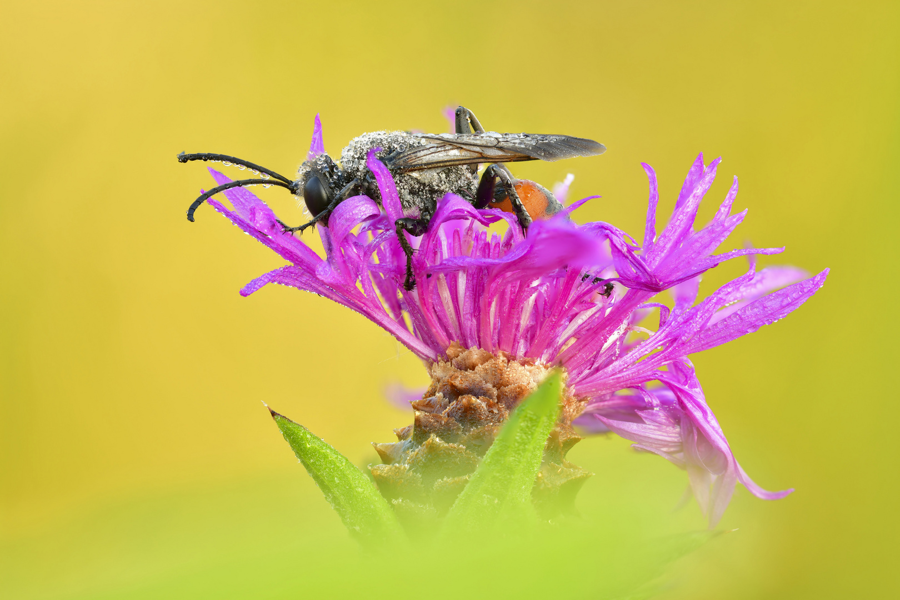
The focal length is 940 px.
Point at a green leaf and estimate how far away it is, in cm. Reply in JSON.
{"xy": [509, 464], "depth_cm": 5.9}
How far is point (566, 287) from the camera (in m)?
0.073
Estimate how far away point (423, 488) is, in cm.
6.8
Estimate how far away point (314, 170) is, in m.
0.081
